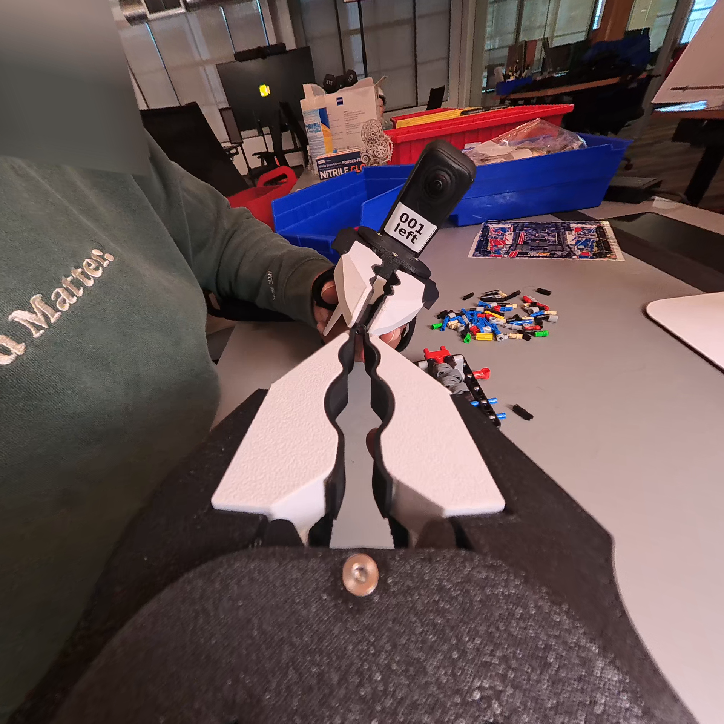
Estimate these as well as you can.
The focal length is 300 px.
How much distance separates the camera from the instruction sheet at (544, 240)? 19.6 inches.
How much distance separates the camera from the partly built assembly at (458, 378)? 9.9 inches.
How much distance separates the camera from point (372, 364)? 4.9 inches.
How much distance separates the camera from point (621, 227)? 19.4 inches.
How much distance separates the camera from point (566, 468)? 8.2 inches.
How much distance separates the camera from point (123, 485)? 7.9 inches.
